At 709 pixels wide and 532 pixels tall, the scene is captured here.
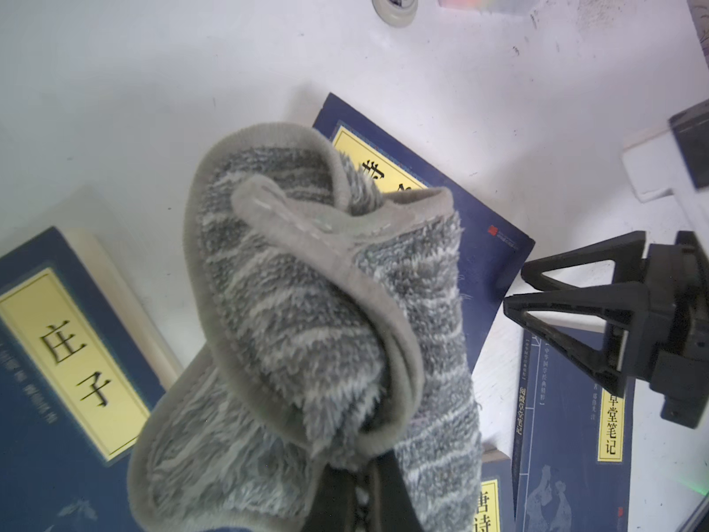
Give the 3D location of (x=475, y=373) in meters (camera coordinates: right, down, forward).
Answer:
(0.098, 0.081, 0.236)

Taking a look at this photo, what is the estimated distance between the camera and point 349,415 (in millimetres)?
69

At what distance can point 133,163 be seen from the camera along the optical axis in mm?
177

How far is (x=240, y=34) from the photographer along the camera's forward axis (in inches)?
7.67

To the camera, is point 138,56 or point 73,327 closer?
point 73,327

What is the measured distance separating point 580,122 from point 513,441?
0.29m

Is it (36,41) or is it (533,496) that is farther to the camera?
(533,496)

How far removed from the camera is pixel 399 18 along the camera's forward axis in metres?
0.22

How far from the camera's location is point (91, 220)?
17.2 centimetres

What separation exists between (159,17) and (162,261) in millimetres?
137

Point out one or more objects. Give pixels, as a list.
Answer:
- striped grey cloth (311,300)

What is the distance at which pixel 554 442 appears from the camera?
0.804 feet

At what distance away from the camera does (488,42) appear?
0.841 feet

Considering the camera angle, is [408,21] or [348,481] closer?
[348,481]

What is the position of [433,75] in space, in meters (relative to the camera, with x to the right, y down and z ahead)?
(0.064, -0.145, 0.238)

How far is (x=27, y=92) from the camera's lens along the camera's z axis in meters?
0.16

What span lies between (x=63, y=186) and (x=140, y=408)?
12.0cm

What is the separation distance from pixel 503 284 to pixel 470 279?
31mm
